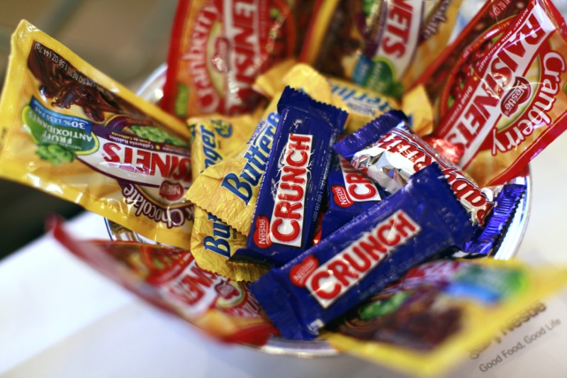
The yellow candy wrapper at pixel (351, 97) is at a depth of 30.8 centimeters.
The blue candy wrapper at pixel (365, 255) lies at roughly 24.2 centimeters from the camera.
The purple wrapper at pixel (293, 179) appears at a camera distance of 26.0 centimeters.
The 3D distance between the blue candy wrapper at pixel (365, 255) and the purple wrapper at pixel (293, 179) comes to 4.6 centimeters.
